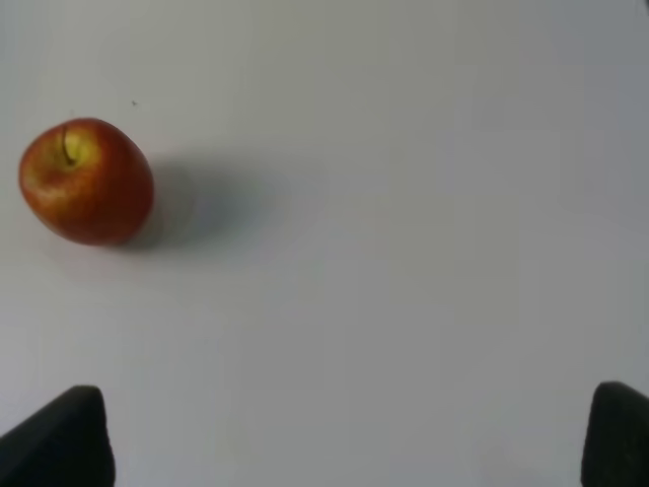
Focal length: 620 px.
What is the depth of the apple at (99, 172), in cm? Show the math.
Real size ≈ 7.5 cm
Opposite edges: (46, 226), (131, 141)
Size in the image = √((131 − 46)² + (226 − 141)²) = 120 px
Distance from the camera = focal length × real size / size in the image = 620 × 7.5 / 120 = 38.8 cm
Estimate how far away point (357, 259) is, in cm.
43.5
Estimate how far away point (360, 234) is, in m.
0.44
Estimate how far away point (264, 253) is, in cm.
43.9
